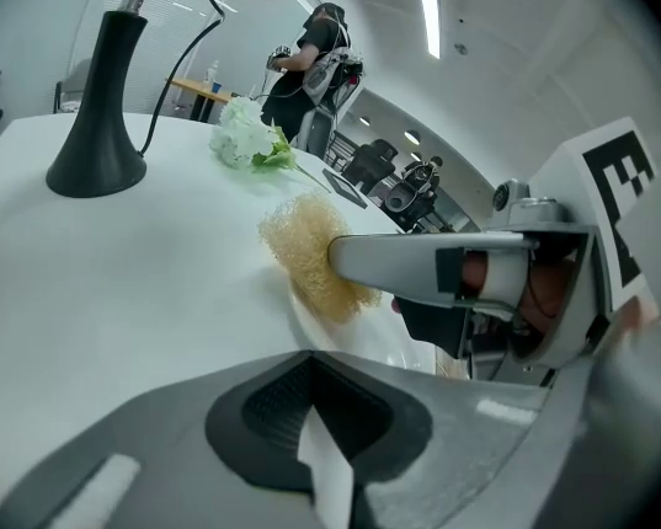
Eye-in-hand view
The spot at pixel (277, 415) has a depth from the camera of 0.06 m.
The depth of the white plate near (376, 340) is 0.16 m.
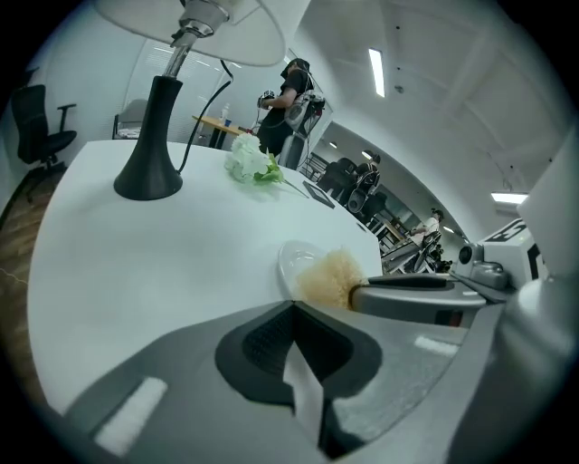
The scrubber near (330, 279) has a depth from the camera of 0.10 m.
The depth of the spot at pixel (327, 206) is 0.51 m.
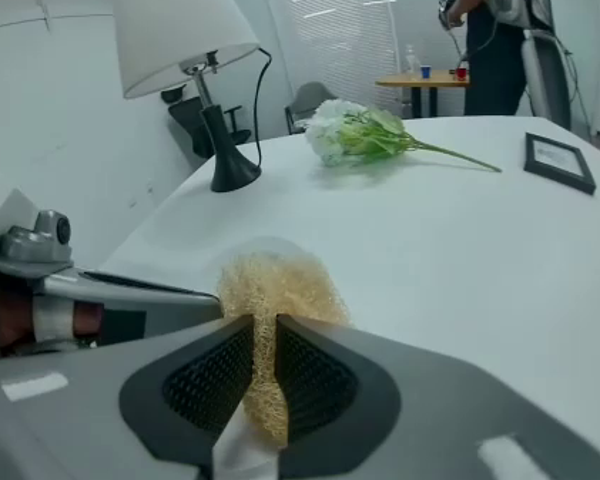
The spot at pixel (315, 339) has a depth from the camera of 0.08 m.
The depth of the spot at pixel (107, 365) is 0.05 m.
